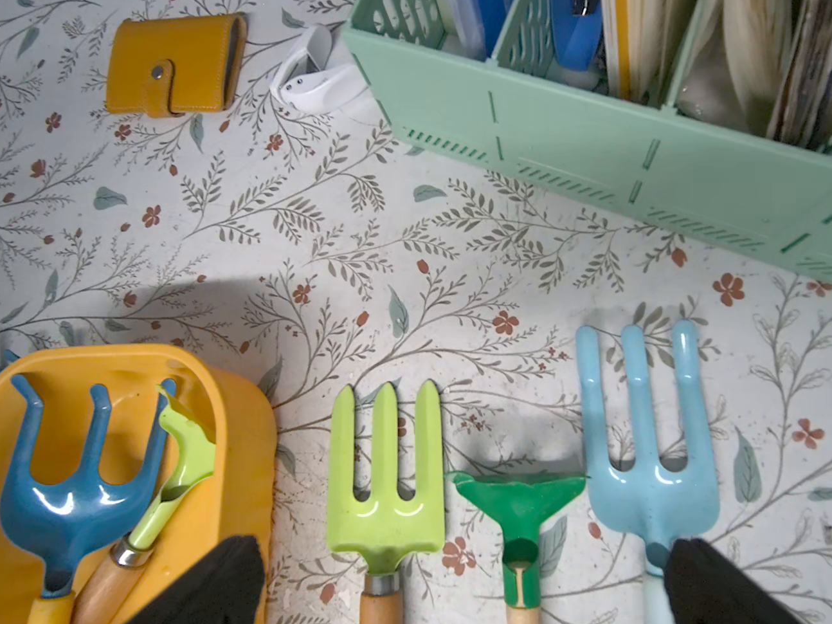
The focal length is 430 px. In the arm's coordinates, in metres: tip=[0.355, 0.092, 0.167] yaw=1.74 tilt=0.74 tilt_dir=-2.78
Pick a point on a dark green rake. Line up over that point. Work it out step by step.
Dark green rake: at (517, 503)
Going straight down, the gripper lands at: (518, 488)
Error right in the picture ≈ -0.001 m
Error up in the picture ≈ -0.008 m
Picture right, in the arm's axes = (cos(yaw), sin(yaw)) = (cos(1.74), sin(1.74)) = (-0.168, 0.986)
Picture up, in the arm's axes = (-sin(yaw), cos(yaw)) = (-0.986, -0.168)
Move = error right × picture right + error up × picture up = -0.001 × (-0.168, 0.986) + (-0.008) × (-0.986, -0.168) = (0.008, 0.000) m
Target = tip + move = (0.355, 0.092) + (0.008, 0.000) = (0.363, 0.092) m
Distance to move = √(0.008² + 0.000²) = 0.008 m
Lined up before moving (within 0.02 m)? 0.008 < 0.02, so yes
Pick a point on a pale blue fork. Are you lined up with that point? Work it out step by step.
Pale blue fork: at (649, 491)
Going straight down, the gripper lands at: (518, 488)
Error right in the picture ≈ 0.069 m
Error up in the picture ≈ -0.001 m
Picture right, in the arm's axes = (cos(yaw), sin(yaw)) = (cos(1.74), sin(1.74)) = (-0.168, 0.986)
Picture up, in the arm's axes = (-sin(yaw), cos(yaw)) = (-0.986, -0.168)
Move = error right × picture right + error up × picture up = 0.069 × (-0.168, 0.986) + (-0.001) × (-0.986, -0.168) = (-0.011, 0.068) m
Target = tip + move = (0.355, 0.092) + (-0.011, 0.068) = (0.344, 0.160) m
Distance to move = √((-0.011)² + 0.068²) = 0.069 m
Lined up (within 0.02 m)? 0.069 ≥ 0.02, so no
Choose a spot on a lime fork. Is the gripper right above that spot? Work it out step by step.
Lime fork: at (383, 503)
Going straight down, the gripper lands at: (518, 488)
Error right in the picture ≈ -0.080 m
Error up in the picture ≈ -0.011 m
Picture right, in the arm's axes = (cos(yaw), sin(yaw)) = (cos(1.74), sin(1.74)) = (-0.168, 0.986)
Picture up, in the arm's axes = (-sin(yaw), cos(yaw)) = (-0.986, -0.168)
Move = error right × picture right + error up × picture up = -0.080 × (-0.168, 0.986) + (-0.011) × (-0.986, -0.168) = (0.024, -0.077) m
Target = tip + move = (0.355, 0.092) + (0.024, -0.077) = (0.379, 0.015) m
Distance to move = √(0.024² + (-0.077)²) = 0.081 m
Lined up (within 0.02 m)? 0.081 ≥ 0.02, so no
